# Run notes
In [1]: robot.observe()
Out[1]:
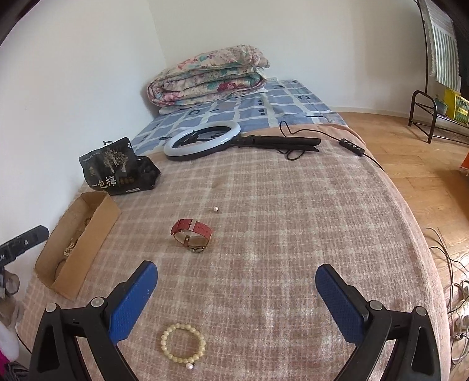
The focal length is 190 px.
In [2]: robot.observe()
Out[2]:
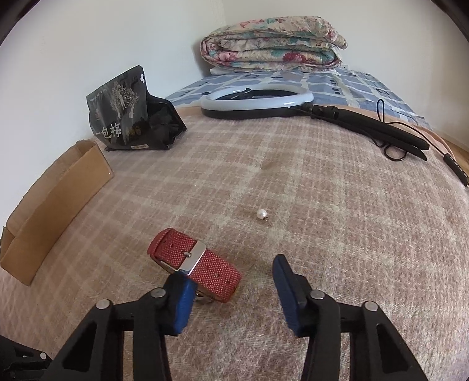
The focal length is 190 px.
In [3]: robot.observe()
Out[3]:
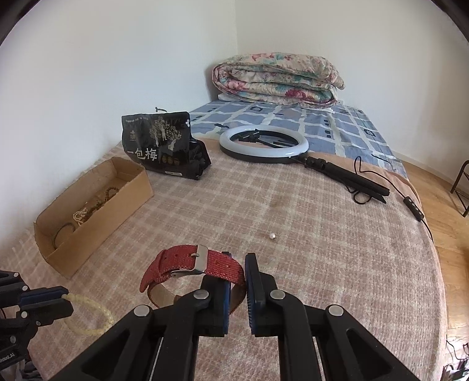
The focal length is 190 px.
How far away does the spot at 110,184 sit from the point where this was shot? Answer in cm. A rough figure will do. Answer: 41 cm
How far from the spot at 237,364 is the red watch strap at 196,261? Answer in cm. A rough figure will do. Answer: 16 cm
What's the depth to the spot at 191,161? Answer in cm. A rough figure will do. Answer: 38 cm
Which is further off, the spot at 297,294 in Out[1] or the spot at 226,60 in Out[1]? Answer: The spot at 226,60 in Out[1]
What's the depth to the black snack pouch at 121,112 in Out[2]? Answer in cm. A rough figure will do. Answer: 29 cm
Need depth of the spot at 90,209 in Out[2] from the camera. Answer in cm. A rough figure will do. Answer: 22 cm
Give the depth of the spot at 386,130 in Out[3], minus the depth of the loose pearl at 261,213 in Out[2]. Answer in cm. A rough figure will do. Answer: 98 cm
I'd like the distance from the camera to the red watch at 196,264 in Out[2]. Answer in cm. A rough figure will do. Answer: 9 cm
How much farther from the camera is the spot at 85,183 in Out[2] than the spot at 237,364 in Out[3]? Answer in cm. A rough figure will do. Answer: 8 cm
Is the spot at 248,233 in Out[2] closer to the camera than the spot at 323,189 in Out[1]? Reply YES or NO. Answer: YES
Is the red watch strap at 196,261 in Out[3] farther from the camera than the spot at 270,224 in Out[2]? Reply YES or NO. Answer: NO
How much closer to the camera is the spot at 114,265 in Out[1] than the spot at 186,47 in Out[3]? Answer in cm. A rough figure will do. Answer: 50 cm
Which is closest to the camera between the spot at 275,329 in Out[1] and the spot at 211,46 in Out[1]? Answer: The spot at 275,329 in Out[1]
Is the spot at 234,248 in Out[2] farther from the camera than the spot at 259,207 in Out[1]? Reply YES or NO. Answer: NO
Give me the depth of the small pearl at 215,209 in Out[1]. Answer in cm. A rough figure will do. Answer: 34 cm
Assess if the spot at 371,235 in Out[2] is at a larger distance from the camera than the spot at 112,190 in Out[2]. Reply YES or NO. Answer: NO
